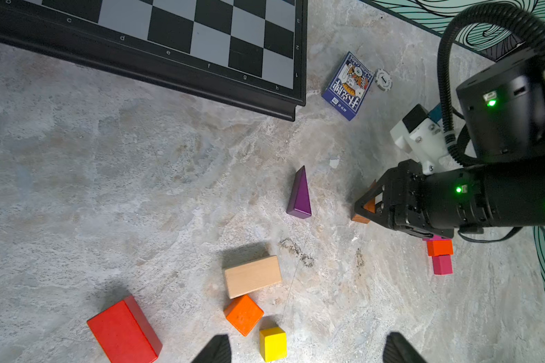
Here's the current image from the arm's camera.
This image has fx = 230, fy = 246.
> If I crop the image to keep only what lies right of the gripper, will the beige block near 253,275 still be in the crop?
no
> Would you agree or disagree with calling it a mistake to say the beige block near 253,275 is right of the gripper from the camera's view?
agree
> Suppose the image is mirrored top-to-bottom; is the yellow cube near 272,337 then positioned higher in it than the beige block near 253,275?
yes
